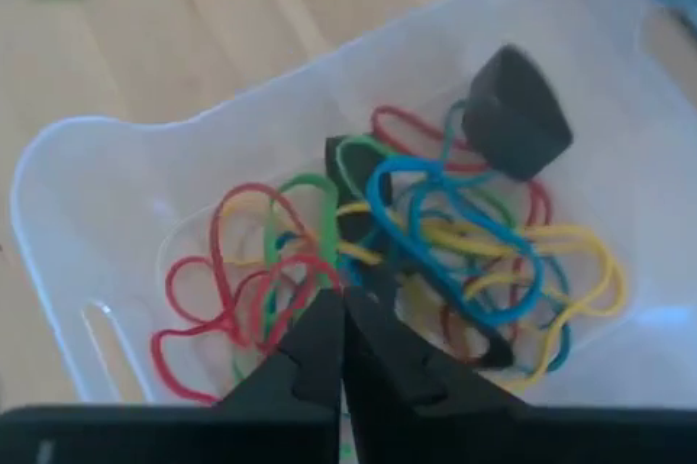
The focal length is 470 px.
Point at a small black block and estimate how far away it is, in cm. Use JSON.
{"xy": [516, 128], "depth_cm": 17.6}
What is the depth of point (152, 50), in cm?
21.7
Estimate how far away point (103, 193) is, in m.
0.199
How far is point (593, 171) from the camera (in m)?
0.197
